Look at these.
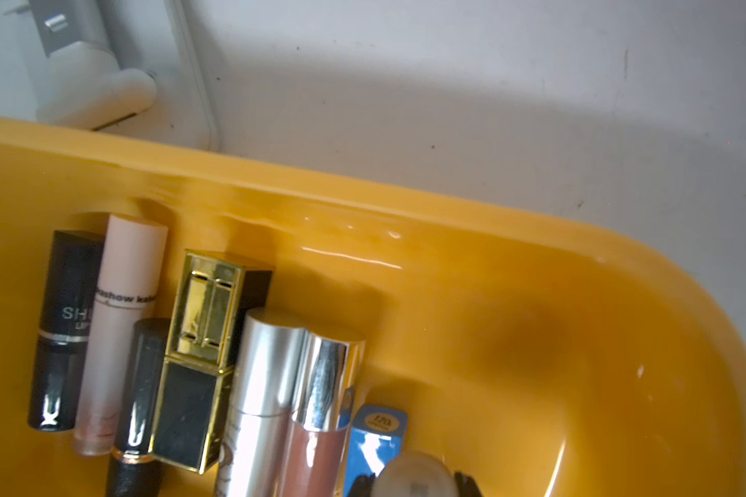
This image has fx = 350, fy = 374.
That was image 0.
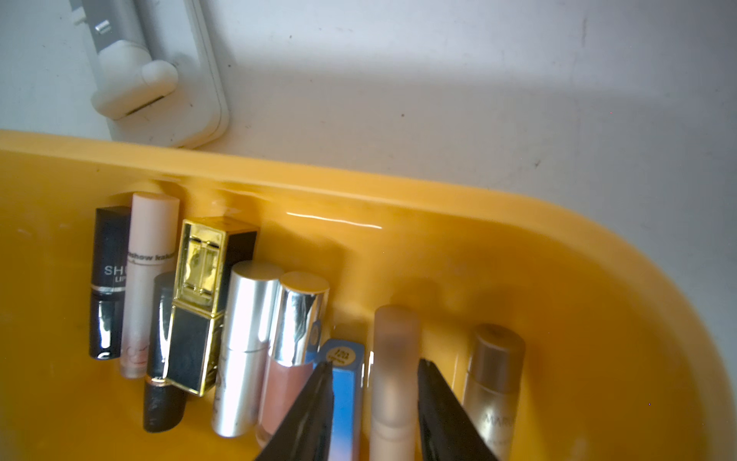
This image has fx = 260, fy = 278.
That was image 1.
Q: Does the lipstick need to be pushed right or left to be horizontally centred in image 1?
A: right
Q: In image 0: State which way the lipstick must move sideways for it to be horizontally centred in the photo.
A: right
